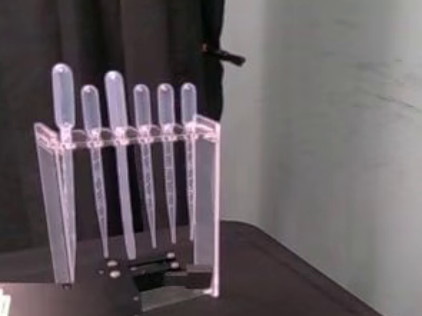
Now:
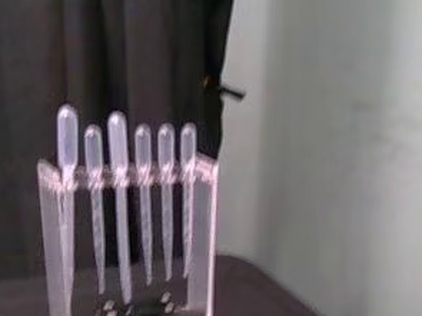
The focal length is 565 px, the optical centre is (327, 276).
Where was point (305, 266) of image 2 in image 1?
[311, 236]
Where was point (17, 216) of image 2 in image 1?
[18, 192]
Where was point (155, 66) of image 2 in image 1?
[151, 29]
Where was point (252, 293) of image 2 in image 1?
[259, 258]
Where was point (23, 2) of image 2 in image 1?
out of view
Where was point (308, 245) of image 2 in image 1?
[313, 214]
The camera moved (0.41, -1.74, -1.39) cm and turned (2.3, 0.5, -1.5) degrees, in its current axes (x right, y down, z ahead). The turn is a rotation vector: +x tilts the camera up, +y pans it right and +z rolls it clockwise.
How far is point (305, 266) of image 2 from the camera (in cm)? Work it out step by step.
Match in image 1: (311, 236)
Lens distortion: small
With the camera's turn undone = (311, 236) rotated by (-2.3, -0.5, 1.5) degrees = (307, 258)
Disparity in y = 258 - 266 = -8 px, too small to triangulate
Estimated depth: about 126.1 cm
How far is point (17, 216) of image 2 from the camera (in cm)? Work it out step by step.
Match in image 1: (18, 192)
Lens distortion: small
With the camera's turn undone = (18, 192) rotated by (-2.3, -0.5, 1.5) degrees = (15, 207)
Disparity in y = 207 - 216 = -9 px, too small to triangulate
Estimated depth: about 106.6 cm
